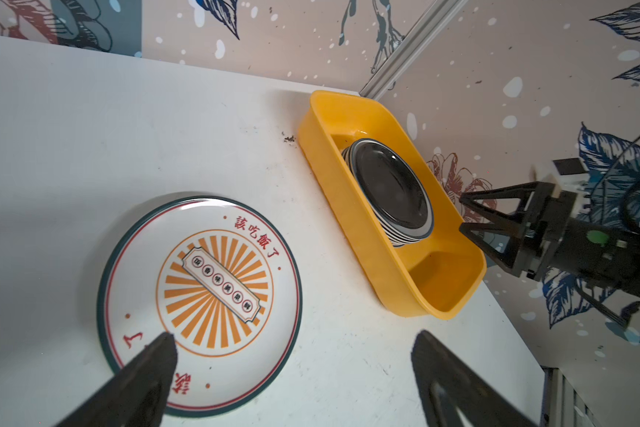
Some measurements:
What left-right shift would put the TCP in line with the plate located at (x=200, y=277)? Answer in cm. left: 8.8
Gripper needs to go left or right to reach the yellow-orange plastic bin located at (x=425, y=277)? right
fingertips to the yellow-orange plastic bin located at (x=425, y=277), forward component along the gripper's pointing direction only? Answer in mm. 261
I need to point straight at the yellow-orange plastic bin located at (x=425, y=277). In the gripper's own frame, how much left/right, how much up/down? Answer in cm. right: 23.1 and down: 21.2
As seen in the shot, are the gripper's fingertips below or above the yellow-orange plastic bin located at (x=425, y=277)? below
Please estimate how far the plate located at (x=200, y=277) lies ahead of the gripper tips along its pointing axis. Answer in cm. 12.5
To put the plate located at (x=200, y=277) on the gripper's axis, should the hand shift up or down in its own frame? down
